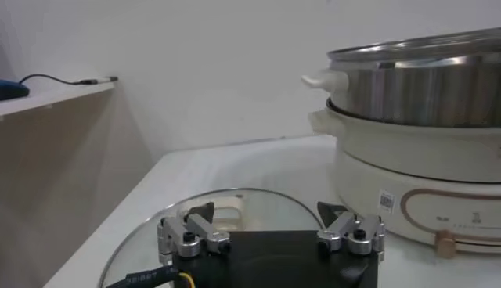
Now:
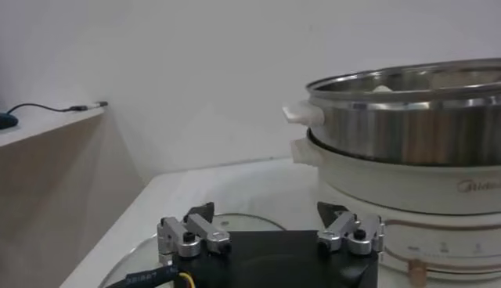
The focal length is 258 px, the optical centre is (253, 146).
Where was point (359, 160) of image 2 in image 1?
[388, 125]
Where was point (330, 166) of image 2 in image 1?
[353, 134]
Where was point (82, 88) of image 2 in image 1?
[92, 62]
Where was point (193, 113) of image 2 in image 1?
[205, 89]
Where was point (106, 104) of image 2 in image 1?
[117, 79]
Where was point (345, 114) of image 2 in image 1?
[371, 76]
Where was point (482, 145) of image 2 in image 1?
out of view
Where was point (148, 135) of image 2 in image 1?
[158, 111]
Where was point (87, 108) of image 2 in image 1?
[97, 82]
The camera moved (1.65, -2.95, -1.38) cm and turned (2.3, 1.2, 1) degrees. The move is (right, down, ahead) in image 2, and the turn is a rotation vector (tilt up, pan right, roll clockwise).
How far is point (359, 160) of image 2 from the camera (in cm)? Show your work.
In image 1: (388, 125)
Lens distortion: small
Without the rotation = (388, 125) rotated by (-2.3, -1.2, -1) degrees = (381, 133)
Disparity in y = 133 - 160 = -27 px
Pixels from centre = 133 - 146 = -13 px
Depth = (focal length * move down - pixels from centre * move ahead) / disparity = (258 * (-2.95) - (-13) * (-1.38)) / (-27) = (-761.1 - 17.94) / (-27) = -779.04 / (-27) = 28.9 cm
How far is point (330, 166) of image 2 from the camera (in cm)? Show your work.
In image 1: (353, 134)
Lens distortion: small
Without the rotation = (353, 134) rotated by (-2.3, -1.2, -1) degrees = (347, 143)
Disparity in y = 143 - 166 = -23 px
Pixels from centre = 143 - 146 = -3 px
Depth = (focal length * move down - pixels from centre * move ahead) / disparity = (258 * (-2.95) - (-3) * (-1.38)) / (-23) = (-761.1 - 4.14) / (-23) = -765.24 / (-23) = 33.3 cm
